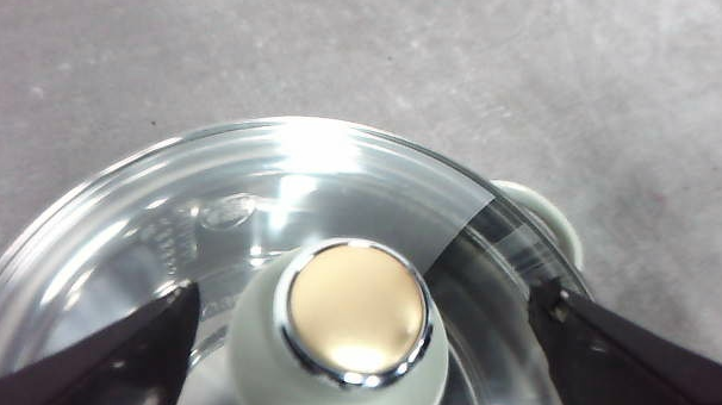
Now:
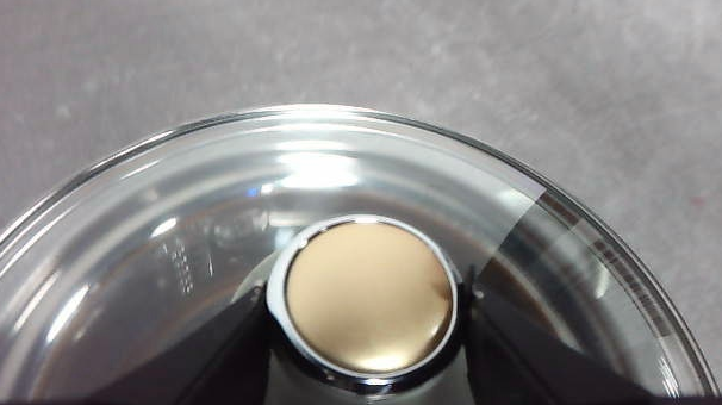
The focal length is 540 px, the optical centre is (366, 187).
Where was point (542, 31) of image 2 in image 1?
[517, 31]
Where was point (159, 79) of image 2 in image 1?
[136, 62]
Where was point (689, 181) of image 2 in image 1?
[652, 179]
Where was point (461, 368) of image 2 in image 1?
moved
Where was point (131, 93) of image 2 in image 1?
[108, 75]
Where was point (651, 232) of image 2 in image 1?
[616, 227]
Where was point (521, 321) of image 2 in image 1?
on the gripper
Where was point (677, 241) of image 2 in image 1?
[640, 235]
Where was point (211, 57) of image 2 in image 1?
[190, 42]
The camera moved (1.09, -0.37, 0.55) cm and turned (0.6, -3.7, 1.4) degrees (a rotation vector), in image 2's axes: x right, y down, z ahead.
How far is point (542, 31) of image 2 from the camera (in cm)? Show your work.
Same point in image 1: (517, 31)
Lens distortion: small
With the camera's turn undone = (517, 31) rotated by (-0.6, 3.7, -1.4) degrees = (551, 30)
Disparity in x = 551 - 542 = 9 px, too small to triangulate
Depth ~ 57.1 cm
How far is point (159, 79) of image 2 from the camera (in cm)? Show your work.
Same point in image 1: (136, 62)
Lens distortion: small
With the camera's turn undone = (136, 62) rotated by (-0.6, 3.7, -1.4) degrees = (174, 76)
Disparity in x = 174 - 159 = 15 px
Pixels from centre = 174 - 366 = -192 px
Depth = (focal length * move right - pixels from centre * move ahead) / disparity = (540 * 1.09 - (-192) * 0.55) / 15 = (588.6 - (-105.6)) / 15 = 694.2 / 15 = 46.3 cm
